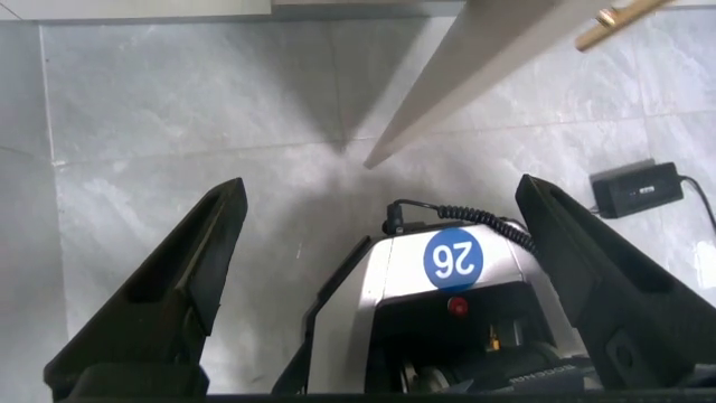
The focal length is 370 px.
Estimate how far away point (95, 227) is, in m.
0.681
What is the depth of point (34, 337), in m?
0.588
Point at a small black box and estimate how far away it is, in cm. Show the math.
Position in the image: (636, 187)
Edges: (594, 199), (681, 175)
Apparent span = √((681 − 594)² + (199 − 175)²) = 90 px
Physical span ≈ 21.9 cm
Depth = focal length × physical span ÷ apparent span = 370 × 21.9 ÷ 90 = 90.0 cm
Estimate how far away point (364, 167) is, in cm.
76.5
